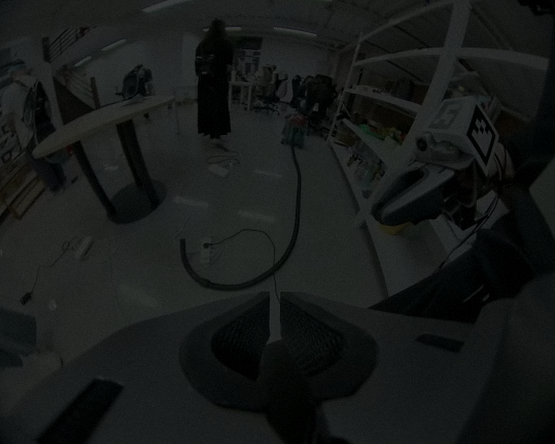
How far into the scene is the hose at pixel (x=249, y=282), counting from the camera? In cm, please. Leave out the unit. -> 86
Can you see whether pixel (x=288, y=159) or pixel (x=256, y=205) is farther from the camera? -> pixel (x=288, y=159)
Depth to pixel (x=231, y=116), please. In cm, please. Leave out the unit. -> 304
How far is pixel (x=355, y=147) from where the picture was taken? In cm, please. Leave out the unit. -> 203
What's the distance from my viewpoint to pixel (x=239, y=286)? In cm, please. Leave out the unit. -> 83
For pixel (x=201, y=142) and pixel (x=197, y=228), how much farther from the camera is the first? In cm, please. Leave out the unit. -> 90
